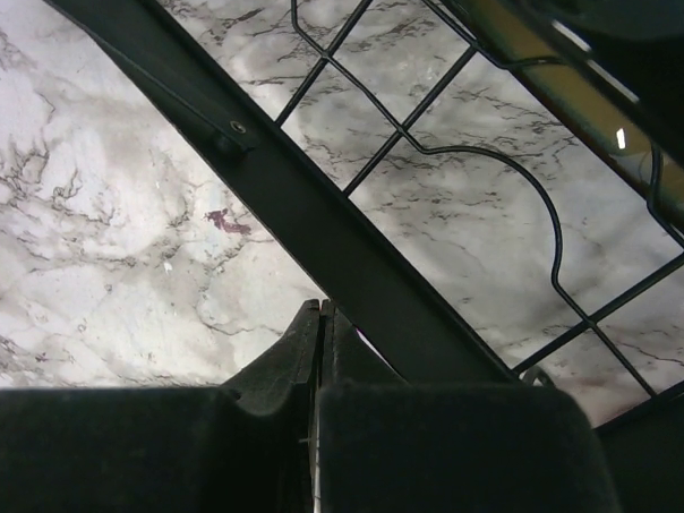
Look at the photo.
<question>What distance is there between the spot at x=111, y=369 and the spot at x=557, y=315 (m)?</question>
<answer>0.266 m</answer>
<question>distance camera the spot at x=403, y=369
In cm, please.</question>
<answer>13.5 cm</answer>
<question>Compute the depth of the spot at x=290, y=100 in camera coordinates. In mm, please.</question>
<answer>190 mm</answer>
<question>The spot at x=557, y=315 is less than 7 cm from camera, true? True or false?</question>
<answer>False</answer>
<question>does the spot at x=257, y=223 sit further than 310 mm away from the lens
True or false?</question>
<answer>False</answer>
